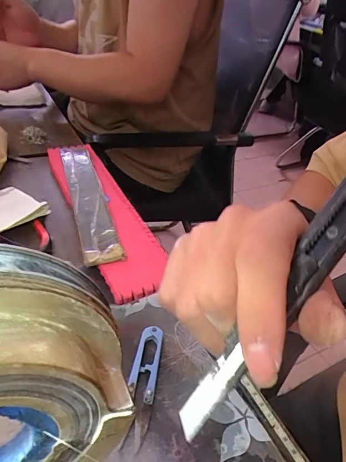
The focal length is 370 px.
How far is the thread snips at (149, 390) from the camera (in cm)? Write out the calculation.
Endpoints: (155, 325), (135, 454)
Actual size ≈ 10.8 cm
Size in pixels = √((155 − 135)² + (454 − 325)²) = 131 px
Distance from the camera = focal length × actual size / size in pixels = 370 × 10.8 / 131 = 30.5 cm
